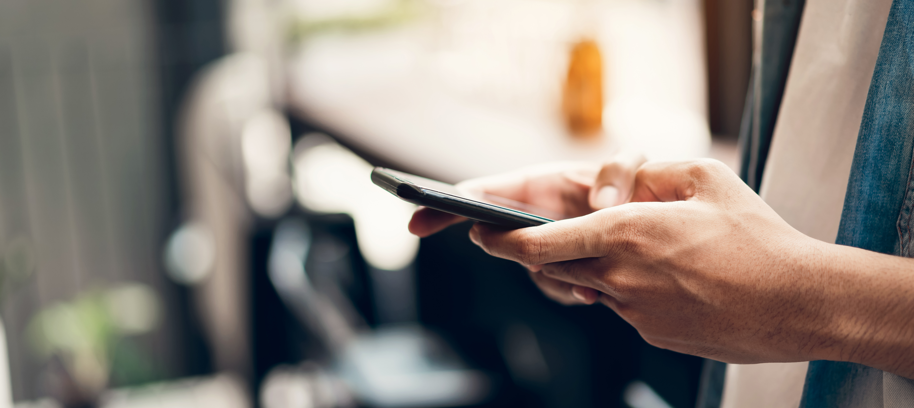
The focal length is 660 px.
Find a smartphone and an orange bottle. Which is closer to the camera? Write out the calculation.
Smartphone: pixel (461, 200), depth ≈ 37.3 cm
Orange bottle: pixel (584, 90), depth ≈ 104.7 cm
Depths: 37.3 < 104.7
Answer: smartphone
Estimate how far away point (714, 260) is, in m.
0.353
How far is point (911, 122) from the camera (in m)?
0.369
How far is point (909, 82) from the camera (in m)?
0.368
